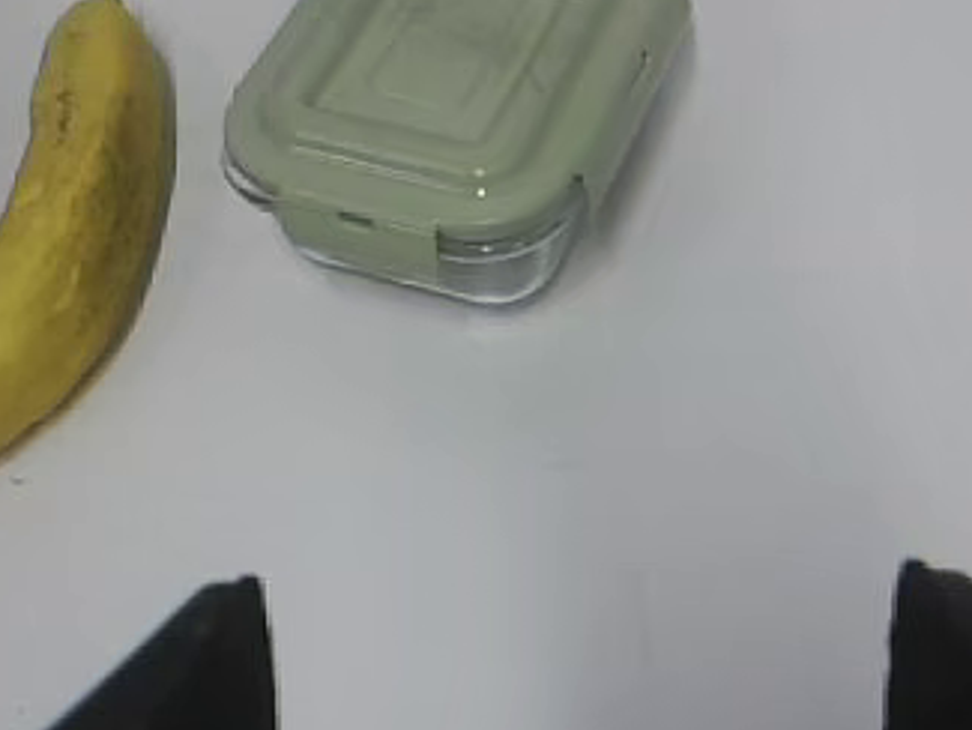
(1) how far left or right do the fingers have to go to be in line with the lunch box at pixel <468, 70>
(Unit: inches) Answer in JSON. Use signs: + is right.
Solution: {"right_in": -0.9}
(2) Would the hand remain short of the lunch box at pixel <468, 70> following a 30 inches forward move along its axis? Answer in JSON.
Solution: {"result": false}
